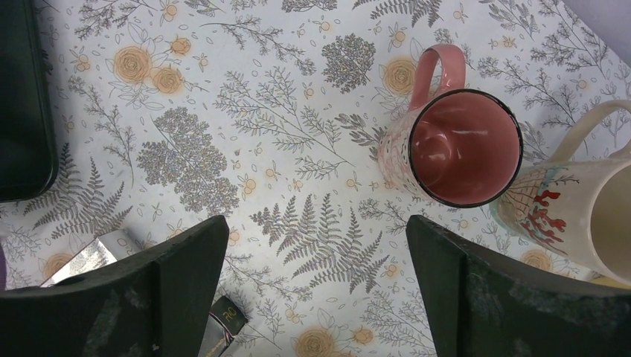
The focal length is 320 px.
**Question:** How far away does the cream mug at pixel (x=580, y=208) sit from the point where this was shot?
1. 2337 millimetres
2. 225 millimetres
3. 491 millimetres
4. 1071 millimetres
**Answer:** 2. 225 millimetres

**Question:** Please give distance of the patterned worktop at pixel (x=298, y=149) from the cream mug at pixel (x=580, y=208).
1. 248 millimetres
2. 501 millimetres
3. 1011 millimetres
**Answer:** 1. 248 millimetres

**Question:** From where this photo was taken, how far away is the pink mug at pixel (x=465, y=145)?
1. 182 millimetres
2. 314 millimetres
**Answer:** 2. 314 millimetres

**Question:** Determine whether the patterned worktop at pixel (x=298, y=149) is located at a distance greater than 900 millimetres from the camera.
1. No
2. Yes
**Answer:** 1. No

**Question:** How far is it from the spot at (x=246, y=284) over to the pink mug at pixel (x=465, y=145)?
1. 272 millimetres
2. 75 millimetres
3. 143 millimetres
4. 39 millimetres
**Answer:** 1. 272 millimetres

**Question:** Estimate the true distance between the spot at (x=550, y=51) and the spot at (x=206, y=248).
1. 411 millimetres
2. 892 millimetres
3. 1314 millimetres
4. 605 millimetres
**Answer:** 1. 411 millimetres

